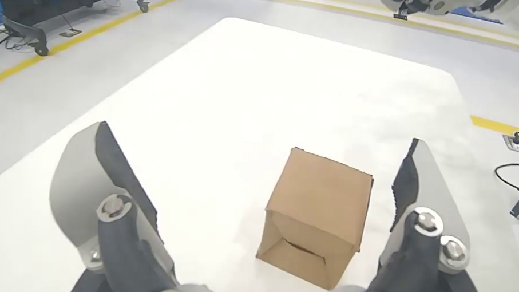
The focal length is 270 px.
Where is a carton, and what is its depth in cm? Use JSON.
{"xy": [316, 216], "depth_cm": 21.3}
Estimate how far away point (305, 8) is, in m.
2.863
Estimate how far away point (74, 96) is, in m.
1.408
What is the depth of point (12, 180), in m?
0.292
